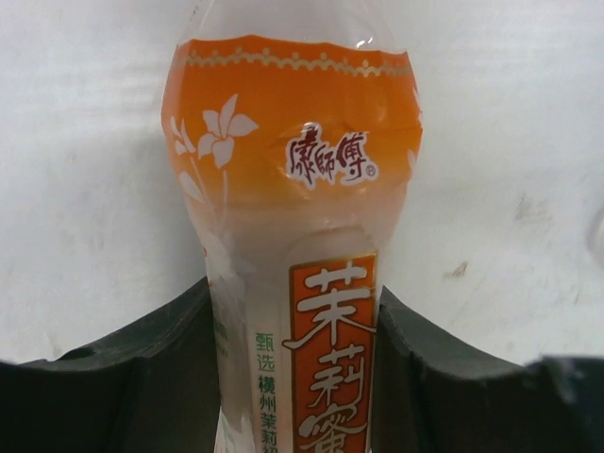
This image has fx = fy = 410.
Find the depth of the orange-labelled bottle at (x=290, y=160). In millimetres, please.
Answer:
~82 millimetres
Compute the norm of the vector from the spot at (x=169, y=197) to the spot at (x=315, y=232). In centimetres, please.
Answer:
~7 centimetres
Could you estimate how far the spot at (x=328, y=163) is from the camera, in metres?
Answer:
~0.08 metres
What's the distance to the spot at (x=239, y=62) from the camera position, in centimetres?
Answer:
~8 centimetres
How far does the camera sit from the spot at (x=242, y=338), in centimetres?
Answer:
~10 centimetres
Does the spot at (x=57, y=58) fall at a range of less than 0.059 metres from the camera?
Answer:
no
